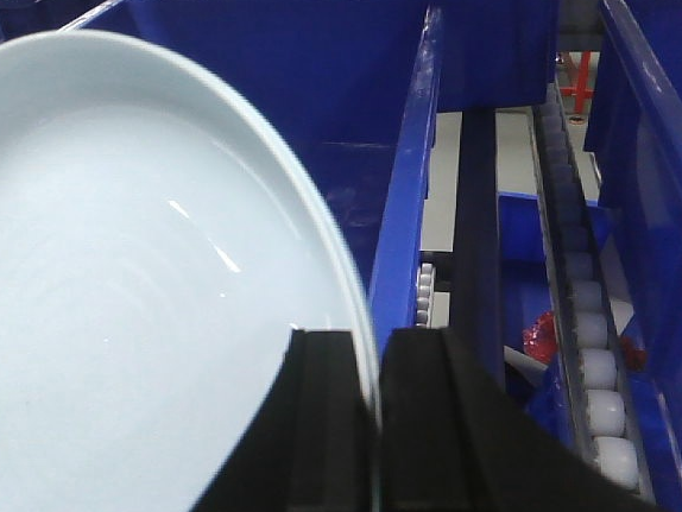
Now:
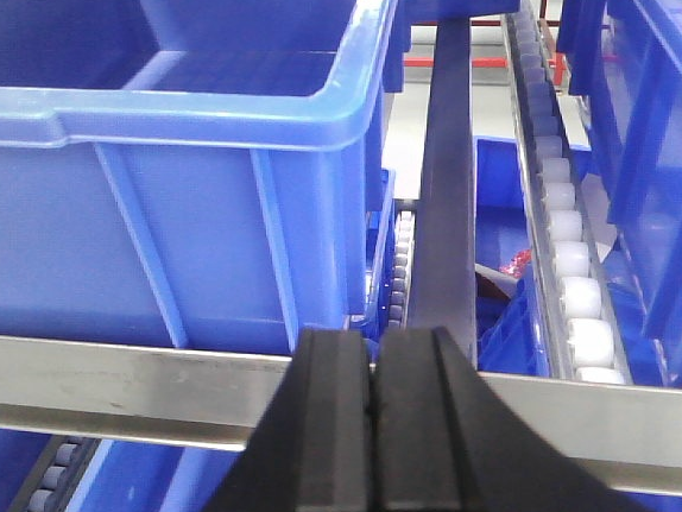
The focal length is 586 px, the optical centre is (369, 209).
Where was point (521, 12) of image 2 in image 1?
[546, 98]
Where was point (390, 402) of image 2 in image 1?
on the gripper
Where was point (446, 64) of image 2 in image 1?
[471, 167]
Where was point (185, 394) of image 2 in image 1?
out of view
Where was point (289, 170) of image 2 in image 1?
hidden
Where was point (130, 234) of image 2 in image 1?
hidden
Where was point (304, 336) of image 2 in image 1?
on the gripper
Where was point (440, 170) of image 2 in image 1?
[468, 306]
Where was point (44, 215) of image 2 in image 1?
hidden
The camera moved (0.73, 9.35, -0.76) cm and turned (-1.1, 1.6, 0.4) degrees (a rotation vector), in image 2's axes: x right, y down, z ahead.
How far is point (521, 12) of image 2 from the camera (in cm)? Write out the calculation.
Match in image 1: (546, 98)
Lens distortion: small
With the camera's turn undone = (546, 98) rotated by (1.1, -1.6, -0.4) degrees = (528, 86)
Parallax in y = 86 - 12 = 74 px
Pixels from centre = 86 - 209 = -123 px
Depth = (focal length · move down - pixels from centre · move ahead) / parallax = (586 · 9.35 - (-123) · (-0.76)) / 74 = (5479.1 - 93.48) / 74 = 5385.62 / 74 = 72.8 cm
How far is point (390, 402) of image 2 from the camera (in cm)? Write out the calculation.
Match in image 1: it moves with the camera, so can't triangulate
Depth ≈ 9.2 cm
